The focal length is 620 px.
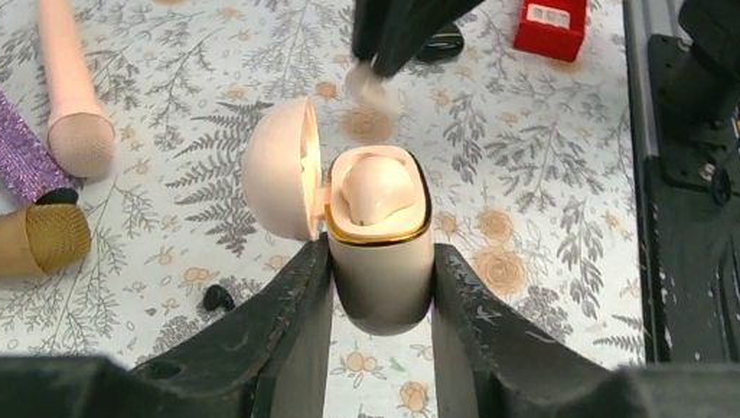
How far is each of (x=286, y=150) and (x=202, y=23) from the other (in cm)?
53.6

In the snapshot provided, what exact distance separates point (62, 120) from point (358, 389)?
0.291 meters

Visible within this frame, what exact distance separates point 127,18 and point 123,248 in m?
0.268

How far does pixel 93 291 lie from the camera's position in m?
0.435

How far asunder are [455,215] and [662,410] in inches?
18.19

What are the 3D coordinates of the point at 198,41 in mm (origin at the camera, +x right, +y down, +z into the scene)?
(-164, -161, 590)

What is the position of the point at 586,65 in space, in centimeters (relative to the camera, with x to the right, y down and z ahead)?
(21.6, -14.4, 60.6)

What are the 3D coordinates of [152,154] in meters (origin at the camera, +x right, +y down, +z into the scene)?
(-0.177, -0.044, 0.508)

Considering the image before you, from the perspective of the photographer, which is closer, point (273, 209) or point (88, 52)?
point (273, 209)

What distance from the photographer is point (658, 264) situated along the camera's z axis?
47.7 centimetres

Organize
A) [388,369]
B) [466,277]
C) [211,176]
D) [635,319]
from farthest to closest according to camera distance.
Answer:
[211,176] → [635,319] → [388,369] → [466,277]

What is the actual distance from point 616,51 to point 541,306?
12.54 inches

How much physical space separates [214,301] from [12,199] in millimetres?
184

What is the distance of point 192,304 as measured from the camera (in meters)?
0.435

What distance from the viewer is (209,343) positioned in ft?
0.282

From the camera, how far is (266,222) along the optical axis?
0.407 ft

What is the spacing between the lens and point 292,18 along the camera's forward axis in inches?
24.33

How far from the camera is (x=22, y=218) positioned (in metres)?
0.409

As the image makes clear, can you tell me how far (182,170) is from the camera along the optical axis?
0.500 metres

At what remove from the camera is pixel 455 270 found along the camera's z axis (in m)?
0.122

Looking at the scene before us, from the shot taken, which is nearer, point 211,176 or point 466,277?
point 466,277

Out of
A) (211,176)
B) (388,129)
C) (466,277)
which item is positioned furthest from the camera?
(388,129)

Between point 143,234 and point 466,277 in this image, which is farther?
point 143,234
